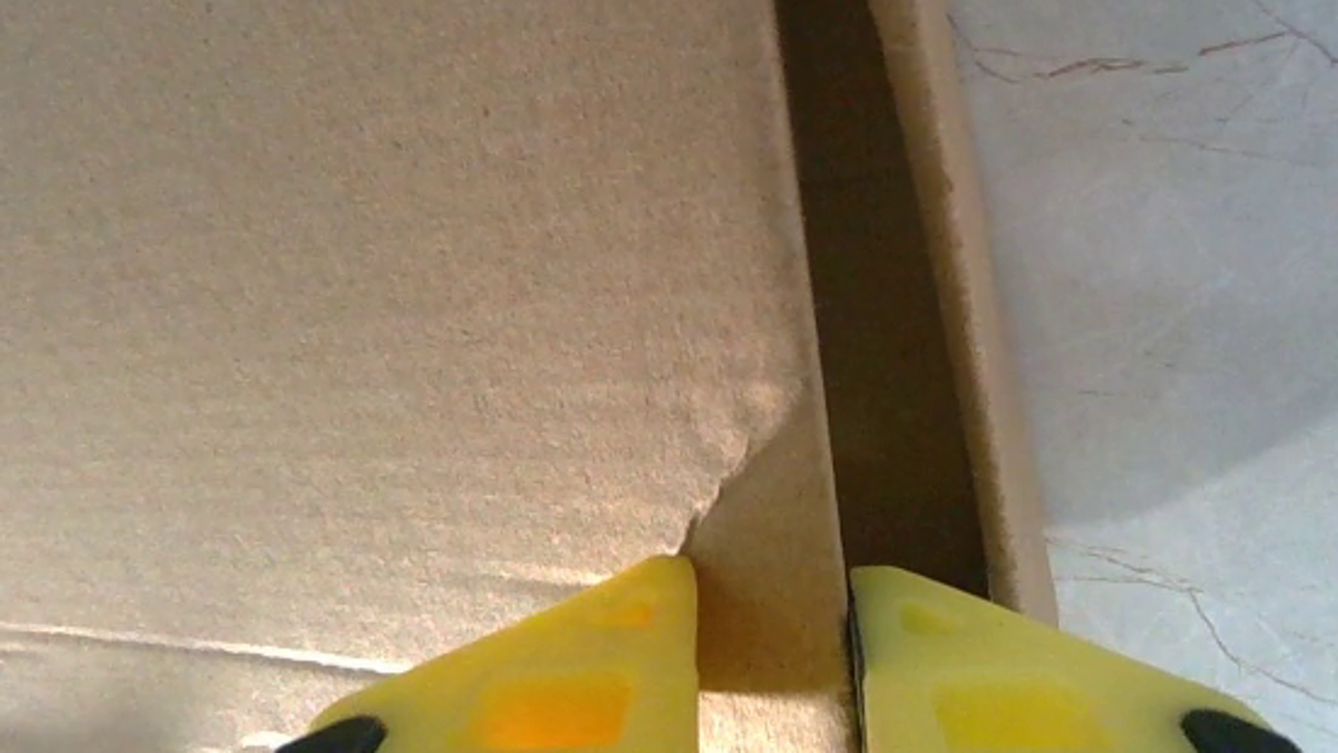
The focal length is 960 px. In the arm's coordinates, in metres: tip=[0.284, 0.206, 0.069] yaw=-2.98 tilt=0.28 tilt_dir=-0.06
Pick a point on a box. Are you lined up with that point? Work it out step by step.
Box: at (414, 307)
Going straight down, the gripper lands at: (866, 386)
Offset right in the picture ≈ -0.060 m
Offset up in the picture ≈ 0.012 m
Picture right, in the arm's axes = (cos(yaw), sin(yaw)) = (cos(-2.98), sin(-2.98)) = (-0.987, -0.161)
Picture up, in the arm's axes = (-sin(yaw), cos(yaw)) = (0.161, -0.987)
Move = offset right × picture right + offset up × picture up = -0.060 × (-0.987, -0.161) + 0.012 × (0.161, -0.987) = (0.061, -0.002) m
New position = tip + move = (0.284, 0.206) + (0.061, -0.002) = (0.345, 0.204) m
Length of the move = √(0.061² + (-0.002)²) = 0.061 m
Lined up (within 0.02 m)? 0.061 ≥ 0.02, so no
